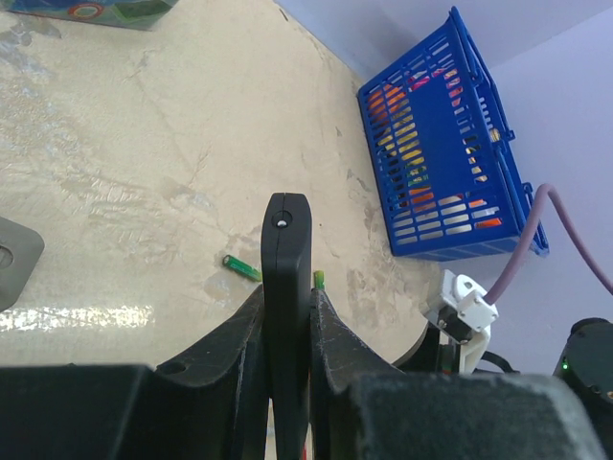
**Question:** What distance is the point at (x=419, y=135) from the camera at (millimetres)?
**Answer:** 610 millimetres

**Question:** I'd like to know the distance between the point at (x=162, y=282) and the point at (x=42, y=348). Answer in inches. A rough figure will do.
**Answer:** 3 inches

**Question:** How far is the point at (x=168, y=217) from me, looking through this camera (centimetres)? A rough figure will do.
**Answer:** 30 centimetres

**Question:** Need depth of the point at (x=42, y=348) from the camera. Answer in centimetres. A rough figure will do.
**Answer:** 21 centimetres

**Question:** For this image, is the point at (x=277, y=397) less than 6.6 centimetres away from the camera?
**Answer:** no

